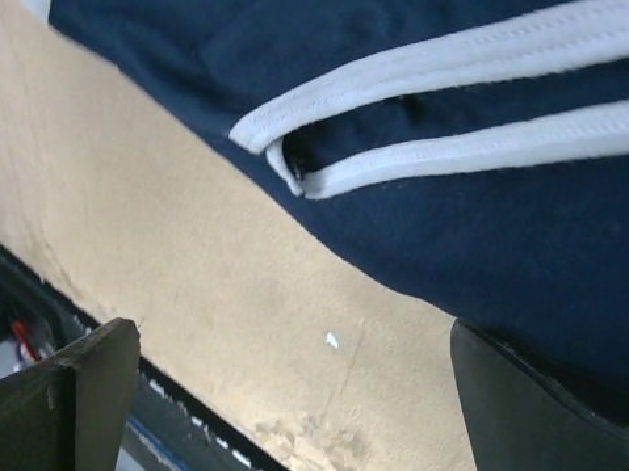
What is the depth value of the surface at (441, 354)? Use a full sentence. -> As far as I can tell, the surface at (441, 354) is 161 millimeters from the camera.
Give me the depth of the surface at (482, 64). Use a full sentence. -> Relative to the camera, the surface at (482, 64) sits at a depth of 98 millimeters.
How far is the surface at (67, 326) from where the picture was taken? Use a full sentence. -> Measured from the camera, the surface at (67, 326) is 389 millimeters away.
The surface at (552, 59) — depth? Use a full sentence. -> The surface at (552, 59) has a depth from the camera of 91 millimeters.
What distance is the surface at (183, 91) from the camera at? Use a full sentence. -> The picture puts the surface at (183, 91) at a depth of 152 millimeters.
depth check: the surface at (477, 231) beyond the surface at (598, 425)? Write 1 for yes and 0 for no. -> 1
Compute the norm of the vector from the surface at (552, 59) to the surface at (598, 425). Use a full sentence. -> Going straight from the surface at (552, 59) to the surface at (598, 425) covers 55 millimeters.
